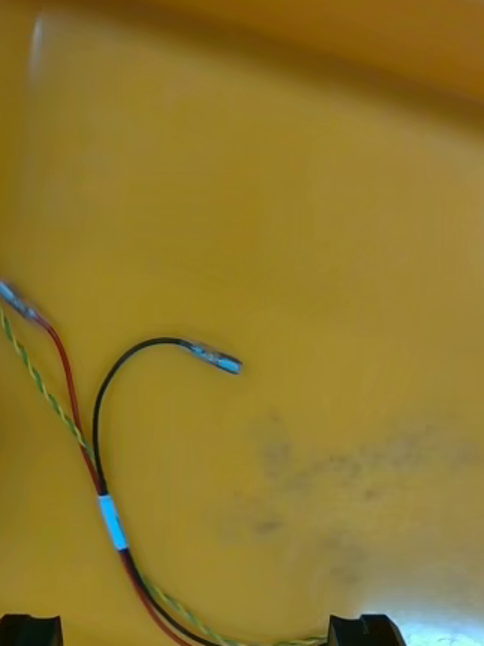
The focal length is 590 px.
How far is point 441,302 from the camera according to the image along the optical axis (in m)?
0.197

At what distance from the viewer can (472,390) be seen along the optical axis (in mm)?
204

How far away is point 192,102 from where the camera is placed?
18.3 centimetres

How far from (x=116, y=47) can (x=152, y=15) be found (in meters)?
0.014

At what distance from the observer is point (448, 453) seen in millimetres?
209

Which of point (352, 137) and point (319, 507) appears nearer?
point (352, 137)

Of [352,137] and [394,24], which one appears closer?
[394,24]

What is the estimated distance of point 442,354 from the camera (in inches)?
7.92

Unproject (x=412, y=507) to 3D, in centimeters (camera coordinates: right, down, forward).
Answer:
(6.1, 6.6, 21.4)

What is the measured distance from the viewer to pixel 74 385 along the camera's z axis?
20.3 centimetres

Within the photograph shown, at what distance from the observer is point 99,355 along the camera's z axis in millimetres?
200

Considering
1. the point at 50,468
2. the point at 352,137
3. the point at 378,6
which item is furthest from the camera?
the point at 50,468

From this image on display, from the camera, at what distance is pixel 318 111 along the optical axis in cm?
18.4

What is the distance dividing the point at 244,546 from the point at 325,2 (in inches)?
6.91

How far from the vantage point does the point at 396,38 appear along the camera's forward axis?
15.3 centimetres

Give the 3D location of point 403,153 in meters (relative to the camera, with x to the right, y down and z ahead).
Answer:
(0.049, -0.052, 0.187)

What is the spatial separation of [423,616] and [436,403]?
8.6 centimetres

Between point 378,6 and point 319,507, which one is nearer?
point 378,6

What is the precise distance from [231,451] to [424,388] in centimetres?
6.9

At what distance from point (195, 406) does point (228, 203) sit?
0.070m

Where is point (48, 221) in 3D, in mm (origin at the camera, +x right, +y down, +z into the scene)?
(-63, -33, 190)

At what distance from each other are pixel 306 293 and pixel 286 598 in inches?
4.62

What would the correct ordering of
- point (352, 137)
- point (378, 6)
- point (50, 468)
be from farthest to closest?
point (50, 468) > point (352, 137) > point (378, 6)
